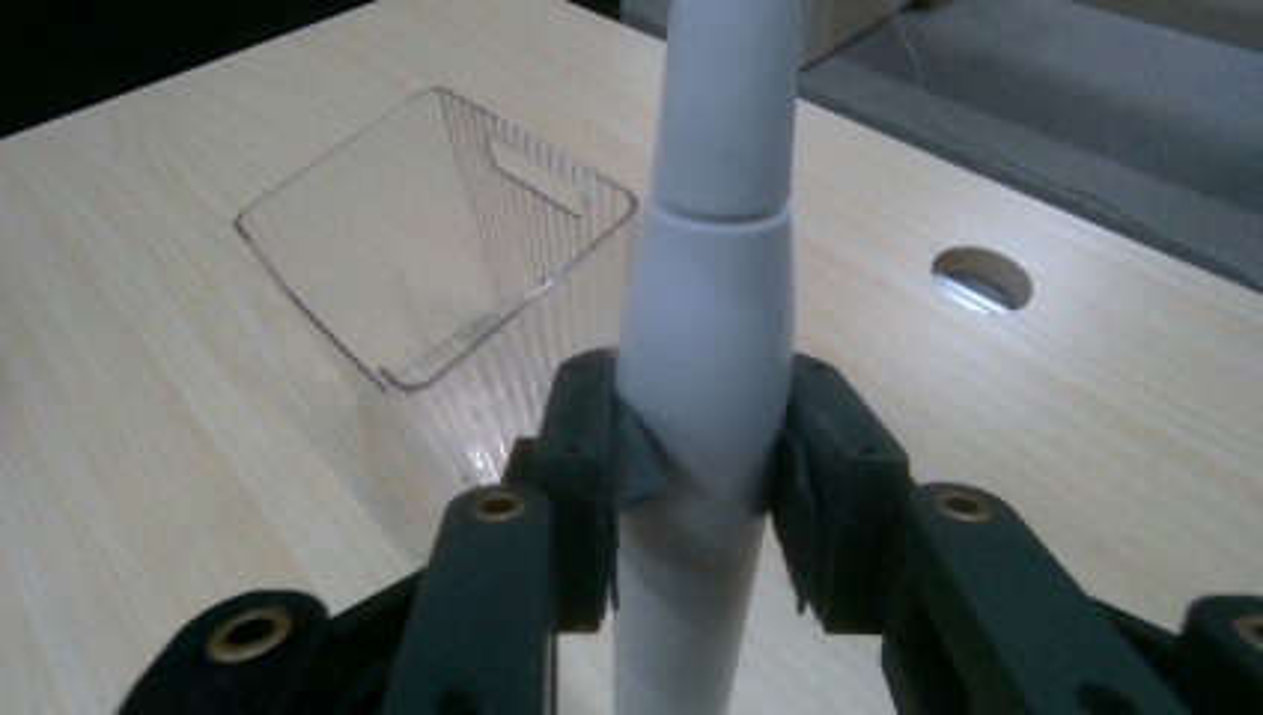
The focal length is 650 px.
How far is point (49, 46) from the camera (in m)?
0.522
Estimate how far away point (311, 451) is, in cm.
28.2
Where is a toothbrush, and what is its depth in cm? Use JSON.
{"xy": [707, 314], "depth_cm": 7.8}
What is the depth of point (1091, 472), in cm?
26.7
